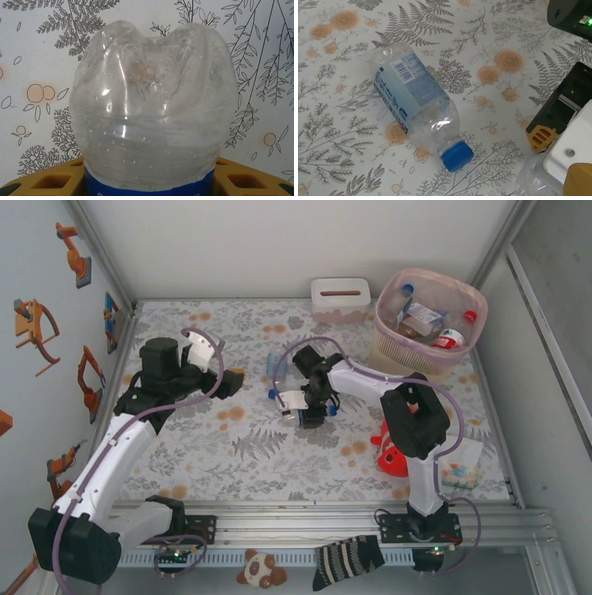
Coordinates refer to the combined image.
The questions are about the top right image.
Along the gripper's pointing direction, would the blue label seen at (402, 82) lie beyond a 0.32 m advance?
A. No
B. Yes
A. No

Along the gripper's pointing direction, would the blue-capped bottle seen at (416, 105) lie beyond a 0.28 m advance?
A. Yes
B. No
B. No

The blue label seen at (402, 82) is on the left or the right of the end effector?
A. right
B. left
B. left

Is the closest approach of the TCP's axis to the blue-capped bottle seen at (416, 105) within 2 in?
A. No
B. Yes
A. No

